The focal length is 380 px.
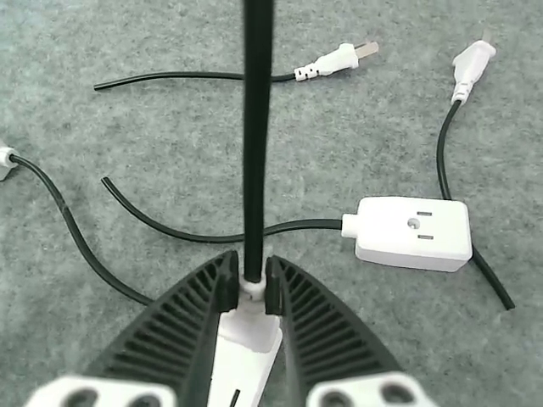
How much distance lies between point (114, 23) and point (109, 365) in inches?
10.61

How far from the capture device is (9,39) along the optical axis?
26.7cm

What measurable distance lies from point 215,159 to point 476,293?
0.152 m

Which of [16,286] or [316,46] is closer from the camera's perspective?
[16,286]

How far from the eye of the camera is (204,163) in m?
0.219

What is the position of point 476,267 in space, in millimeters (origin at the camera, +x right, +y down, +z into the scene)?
(98, 32, 191)

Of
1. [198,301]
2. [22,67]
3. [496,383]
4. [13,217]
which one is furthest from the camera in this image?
[22,67]

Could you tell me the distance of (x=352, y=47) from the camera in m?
0.246

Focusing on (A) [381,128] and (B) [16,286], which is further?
(A) [381,128]

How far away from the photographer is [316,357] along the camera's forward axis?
86 mm

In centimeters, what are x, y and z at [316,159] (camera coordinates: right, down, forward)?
(2.1, -2.6, 22.1)

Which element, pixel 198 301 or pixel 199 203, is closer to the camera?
pixel 198 301

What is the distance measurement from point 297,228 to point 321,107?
0.089m

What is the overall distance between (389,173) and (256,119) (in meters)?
0.144

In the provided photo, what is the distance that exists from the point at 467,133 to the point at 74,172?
9.07 inches

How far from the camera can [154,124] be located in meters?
0.232

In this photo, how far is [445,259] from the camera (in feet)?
0.567

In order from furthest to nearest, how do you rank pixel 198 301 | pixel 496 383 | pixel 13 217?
pixel 13 217 > pixel 496 383 > pixel 198 301

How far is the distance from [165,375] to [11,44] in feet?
0.945

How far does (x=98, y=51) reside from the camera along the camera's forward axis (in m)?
0.262

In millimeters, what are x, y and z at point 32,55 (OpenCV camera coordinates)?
(-168, -101, 260)

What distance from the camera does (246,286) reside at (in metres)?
0.122

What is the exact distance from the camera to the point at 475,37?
272 millimetres
